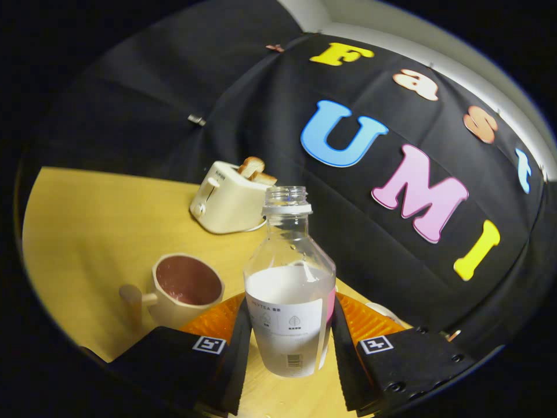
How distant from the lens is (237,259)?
41.4 centimetres

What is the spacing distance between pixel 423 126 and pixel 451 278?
74.5 centimetres

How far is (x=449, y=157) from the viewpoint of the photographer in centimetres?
50.4

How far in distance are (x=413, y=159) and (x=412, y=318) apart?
779 mm

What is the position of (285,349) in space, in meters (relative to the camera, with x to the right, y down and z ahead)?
(0.002, 0.106, 0.092)

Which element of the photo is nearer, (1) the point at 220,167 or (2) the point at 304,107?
(1) the point at 220,167

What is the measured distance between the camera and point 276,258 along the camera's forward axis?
10.4cm

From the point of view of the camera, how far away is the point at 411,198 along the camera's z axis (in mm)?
579

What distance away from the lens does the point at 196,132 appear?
0.915 metres

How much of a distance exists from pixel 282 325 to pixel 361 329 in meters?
0.046

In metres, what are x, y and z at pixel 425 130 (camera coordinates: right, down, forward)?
(0.590, -0.384, 0.545)

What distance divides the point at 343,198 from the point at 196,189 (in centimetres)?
54.9

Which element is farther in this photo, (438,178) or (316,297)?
(438,178)

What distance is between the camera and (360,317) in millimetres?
91

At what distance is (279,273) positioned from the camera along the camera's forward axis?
9.9cm

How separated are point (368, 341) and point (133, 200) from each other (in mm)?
525

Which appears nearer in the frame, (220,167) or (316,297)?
(316,297)

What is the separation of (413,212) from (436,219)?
105mm

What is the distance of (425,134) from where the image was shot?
0.547 m

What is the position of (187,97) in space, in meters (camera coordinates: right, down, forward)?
(-0.485, -0.658, 0.728)

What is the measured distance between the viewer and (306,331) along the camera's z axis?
0.091m

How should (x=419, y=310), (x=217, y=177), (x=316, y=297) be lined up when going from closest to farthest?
1. (x=316, y=297)
2. (x=217, y=177)
3. (x=419, y=310)

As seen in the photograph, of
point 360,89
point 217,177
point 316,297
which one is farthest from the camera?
point 360,89
